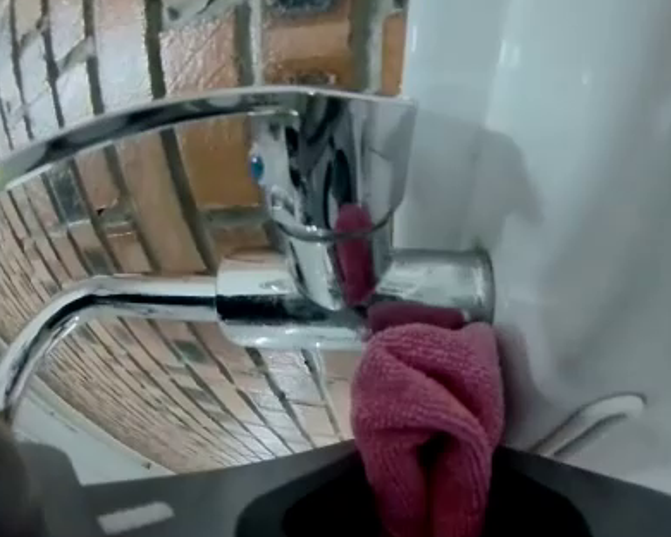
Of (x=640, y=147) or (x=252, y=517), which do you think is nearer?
(x=640, y=147)

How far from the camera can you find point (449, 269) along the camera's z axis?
0.087 m

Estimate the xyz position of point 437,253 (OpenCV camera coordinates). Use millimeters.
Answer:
(38, -6, 93)

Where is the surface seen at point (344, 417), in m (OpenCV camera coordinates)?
(0.004, 0.204, 0.329)

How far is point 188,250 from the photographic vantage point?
0.205 metres

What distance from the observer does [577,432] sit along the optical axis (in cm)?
4.4

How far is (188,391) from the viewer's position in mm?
385

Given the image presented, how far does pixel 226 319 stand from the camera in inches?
4.15

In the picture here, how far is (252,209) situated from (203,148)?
47 millimetres

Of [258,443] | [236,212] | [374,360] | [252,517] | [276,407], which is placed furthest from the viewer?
[258,443]

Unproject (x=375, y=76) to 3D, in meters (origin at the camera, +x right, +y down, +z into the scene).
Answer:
(0.013, -0.091, 0.113)

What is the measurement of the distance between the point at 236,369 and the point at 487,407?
0.301 meters

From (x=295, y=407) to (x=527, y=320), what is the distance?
343 mm

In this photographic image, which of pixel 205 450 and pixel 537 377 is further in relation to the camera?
pixel 205 450

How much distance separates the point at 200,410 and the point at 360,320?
1.598 feet

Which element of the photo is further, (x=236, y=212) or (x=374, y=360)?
(x=236, y=212)

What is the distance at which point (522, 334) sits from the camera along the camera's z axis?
6.6 cm

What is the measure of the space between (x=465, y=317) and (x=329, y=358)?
7.45 inches

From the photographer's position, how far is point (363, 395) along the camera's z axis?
0.069 m

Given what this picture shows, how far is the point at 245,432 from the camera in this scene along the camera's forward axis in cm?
45.9

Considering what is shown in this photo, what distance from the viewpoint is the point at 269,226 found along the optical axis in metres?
0.177

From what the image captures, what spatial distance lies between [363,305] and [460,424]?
50 mm

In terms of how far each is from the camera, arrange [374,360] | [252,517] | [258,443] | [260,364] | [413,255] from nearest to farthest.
[252,517] → [374,360] → [413,255] → [260,364] → [258,443]
